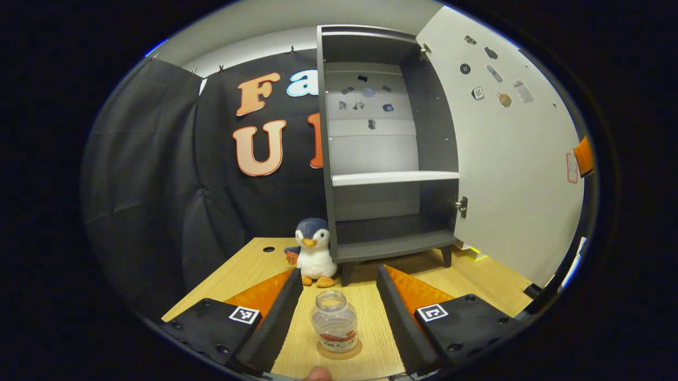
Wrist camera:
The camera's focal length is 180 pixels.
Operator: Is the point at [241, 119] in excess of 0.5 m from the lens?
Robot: yes
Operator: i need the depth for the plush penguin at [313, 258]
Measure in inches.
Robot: The plush penguin at [313, 258] sits about 18.3 in away.
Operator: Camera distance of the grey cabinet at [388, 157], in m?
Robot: Its depth is about 0.654 m.
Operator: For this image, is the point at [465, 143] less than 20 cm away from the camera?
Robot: no
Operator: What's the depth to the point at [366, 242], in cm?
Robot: Looks like 45.6 cm.
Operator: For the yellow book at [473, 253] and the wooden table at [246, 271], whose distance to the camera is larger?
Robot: The wooden table is more distant.
